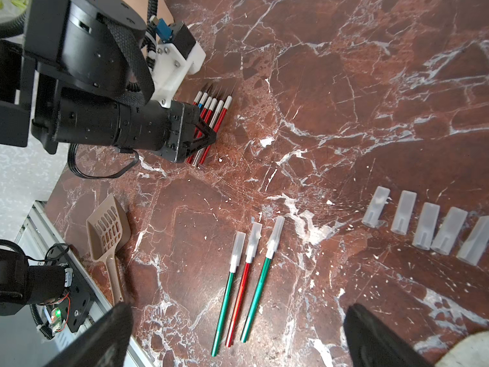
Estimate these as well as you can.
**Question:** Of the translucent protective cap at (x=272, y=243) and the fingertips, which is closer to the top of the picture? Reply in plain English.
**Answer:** The translucent protective cap at (x=272, y=243) is nearer the top of the picture than the fingertips.

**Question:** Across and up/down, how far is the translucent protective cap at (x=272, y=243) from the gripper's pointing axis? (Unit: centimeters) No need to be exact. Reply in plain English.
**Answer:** The sideways and vertical offset from the gripper's axis to the translucent protective cap at (x=272, y=243) is 4 cm to the right and 9 cm down.

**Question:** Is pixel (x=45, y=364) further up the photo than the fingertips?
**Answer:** No.

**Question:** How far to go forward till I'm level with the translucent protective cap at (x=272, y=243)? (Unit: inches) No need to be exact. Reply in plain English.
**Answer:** The forward distance from the fingertips along the gripper's axis to the translucent protective cap at (x=272, y=243) is 6 in.

